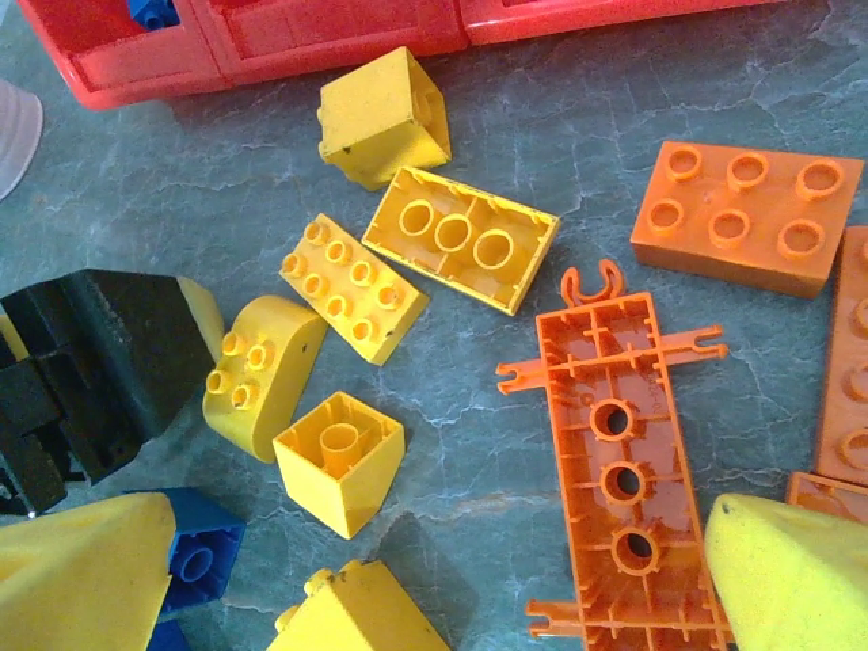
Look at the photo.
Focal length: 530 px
Is the horizontal gap from the rounded yellow brick at column 257, row 373 to the right edge bigger than half the image width? Answer: yes
If the right side of the image is trimmed away right up to the gripper, is the rounded yellow brick at column 257, row 373 removed? Answer: no
